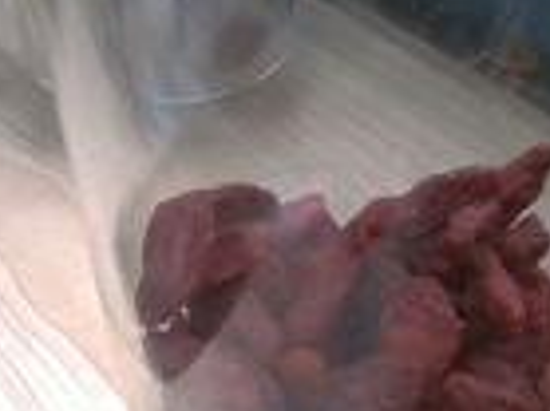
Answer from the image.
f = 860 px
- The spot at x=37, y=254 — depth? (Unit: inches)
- 7.3 in
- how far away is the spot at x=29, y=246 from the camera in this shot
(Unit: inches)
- 7.4 in
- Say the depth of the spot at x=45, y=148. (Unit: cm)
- 21.8 cm
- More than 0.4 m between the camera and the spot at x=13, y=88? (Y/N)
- N
